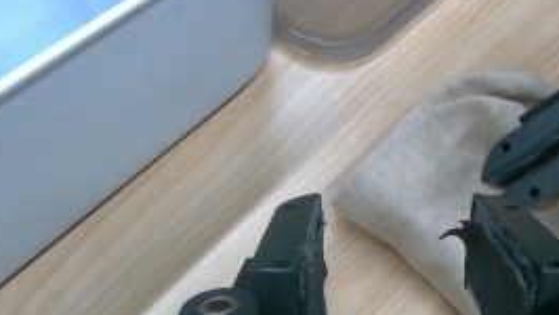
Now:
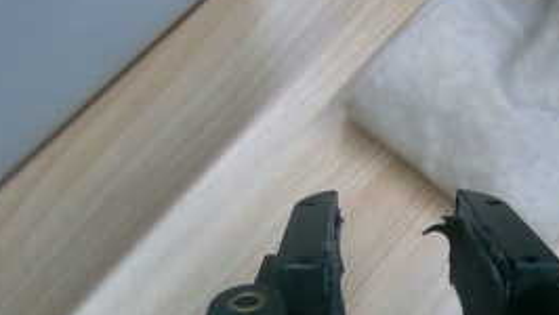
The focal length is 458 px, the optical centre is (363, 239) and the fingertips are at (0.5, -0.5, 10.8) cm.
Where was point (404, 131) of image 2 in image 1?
[385, 215]
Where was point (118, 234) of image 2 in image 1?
[140, 292]
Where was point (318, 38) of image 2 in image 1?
[320, 135]
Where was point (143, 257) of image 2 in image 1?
[160, 311]
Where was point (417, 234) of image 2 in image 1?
[395, 302]
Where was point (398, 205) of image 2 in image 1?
[379, 278]
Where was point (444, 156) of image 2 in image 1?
[420, 232]
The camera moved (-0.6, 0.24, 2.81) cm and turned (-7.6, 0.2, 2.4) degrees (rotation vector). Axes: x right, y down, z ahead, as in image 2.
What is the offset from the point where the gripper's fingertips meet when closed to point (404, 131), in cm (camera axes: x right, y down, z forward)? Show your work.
In image 1: (385, 215)
Lens distortion: small
Without the rotation = (385, 215) rotated by (7.6, -0.2, -2.4) degrees = (381, 152)
Disparity in x = 381 - 404 = -23 px
Pixels from centre = 381 - 363 = 18 px
Depth = (focal length × move right - pixels from centre × move ahead) / disparity = (458 × (-0.6) - 18 × 2.81) / (-23) = (-274.8 - 50.58) / (-23) = -325.38 / (-23) = 14.1 cm
Right of the camera = (x - centre x) × depth / focal length = (404 - 363) × 14.1 / 458 = 1.3 cm
Down from the camera = (y - centre y) × depth / focal length = (131 - 239) × 14.1 / 458 = -3.3 cm
Offset = (right, down, depth) - fingertips = (1.3, -3.3, 14.1) - (0.5, -0.5, 10.8) = (0.8, -2.8, 3.3) cm
Would the fingertips close on that exact spot? no
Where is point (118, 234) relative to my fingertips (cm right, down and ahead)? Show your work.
In image 1: (140, 292)
Lens distortion: small
Without the rotation = (140, 292) rotated by (7.6, -0.2, -2.4) degrees = (141, 240)
Disparity in x = 141 - 118 = 23 px
Pixels from centre = 141 - 363 = -222 px
Depth = (focal length × move right - pixels from centre × move ahead) / disparity = (458 × (-0.6) - (-222) × 2.81) / 23 = (-274.8 - (-623.82)) / 23 = 349.02 / 23 = 15.2 cm
Right of the camera = (x - centre x) × depth / focal length = (118 - 363) × 15.2 / 458 = -8.1 cm
Down from the camera = (y - centre y) × depth / focal length = (234 - 239) × 15.2 / 458 = -0.2 cm
Offset = (right, down, depth) - fingertips = (-8.1, -0.2, 15.2) - (0.5, -0.5, 10.8) = (-8.6, 0.3, 4.4) cm
Would the fingertips close on that exact spot? no
